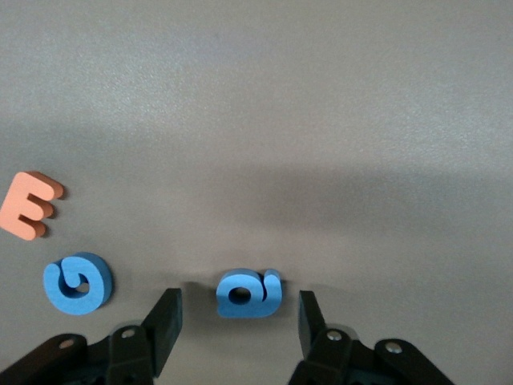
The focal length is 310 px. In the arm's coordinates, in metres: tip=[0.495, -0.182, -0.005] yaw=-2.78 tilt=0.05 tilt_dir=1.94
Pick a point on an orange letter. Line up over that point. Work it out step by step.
Orange letter: at (24, 208)
Going straight down, the gripper lands at: (239, 313)
Gap right in the picture ≈ -0.104 m
Gap up in the picture ≈ 0.060 m
Picture right, in the arm's axes = (cos(yaw), sin(yaw)) = (cos(-2.78), sin(-2.78)) = (-0.935, -0.354)
Picture up, in the arm's axes = (-sin(yaw), cos(yaw)) = (0.354, -0.935)
Move = gap right * picture right + gap up * picture up = -0.104 * (-0.935, -0.354) + 0.060 * (0.354, -0.935) = (0.118, -0.019) m
New position = tip + move = (0.495, -0.182) + (0.118, -0.019) = (0.613, -0.201) m
Distance to move = sqrt(0.118^2 + (-0.019)^2) = 0.120 m
Lined up before moving (within 0.02 m)? 0.120 >= 0.02, so no
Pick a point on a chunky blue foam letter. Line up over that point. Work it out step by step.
Chunky blue foam letter: at (65, 274)
Going straight down, the gripper lands at: (239, 313)
Gap right in the picture ≈ -0.088 m
Gap up in the picture ≈ 0.025 m
Picture right, in the arm's axes = (cos(yaw), sin(yaw)) = (cos(-2.78), sin(-2.78)) = (-0.935, -0.354)
Picture up, in the arm's axes = (-sin(yaw), cos(yaw)) = (0.354, -0.935)
Move = gap right * picture right + gap up * picture up = -0.088 * (-0.935, -0.354) + 0.025 * (0.354, -0.935) = (0.091, 0.008) m
New position = tip + move = (0.495, -0.182) + (0.091, 0.008) = (0.586, -0.174) m
Distance to move = sqrt(0.091^2 + 0.008^2) = 0.091 m
Lined up before moving (within 0.02 m)? 0.091 >= 0.02, so no
